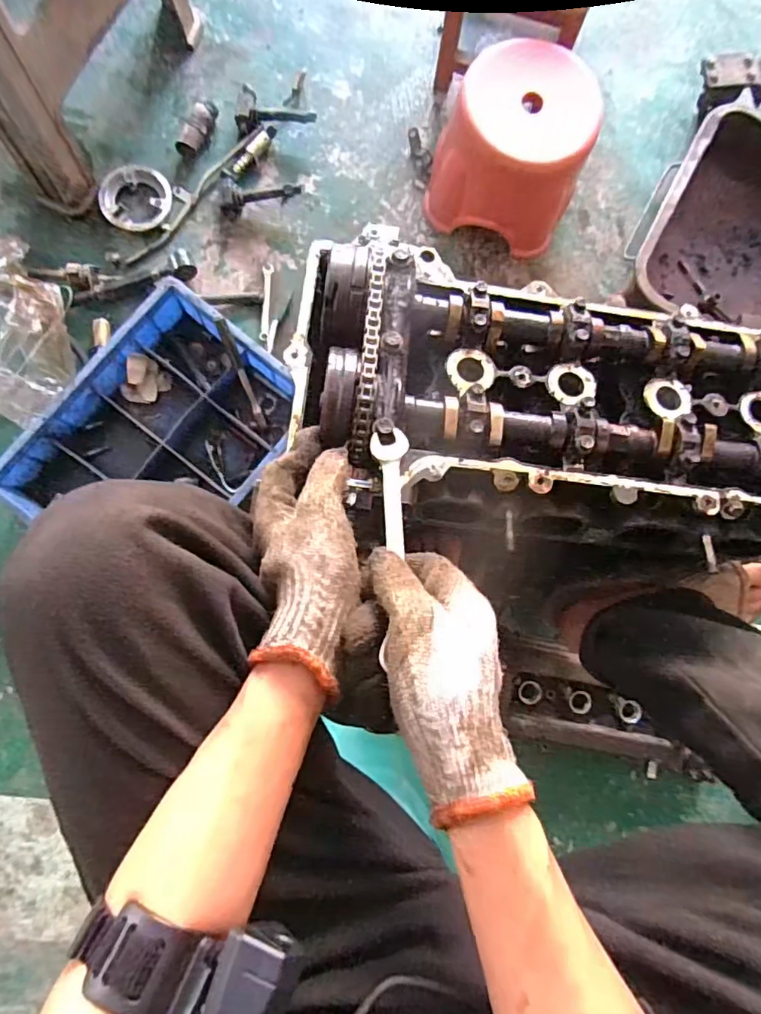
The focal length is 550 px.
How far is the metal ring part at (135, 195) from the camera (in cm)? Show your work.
Edge pixels: (97, 199), (173, 199)
True size ≈ 13.6 cm
Size in pixels = 173 - 97 = 76 px
Distance = focal length × true size / size in pixels = 550 × 13.6 / 76 = 98.4 cm
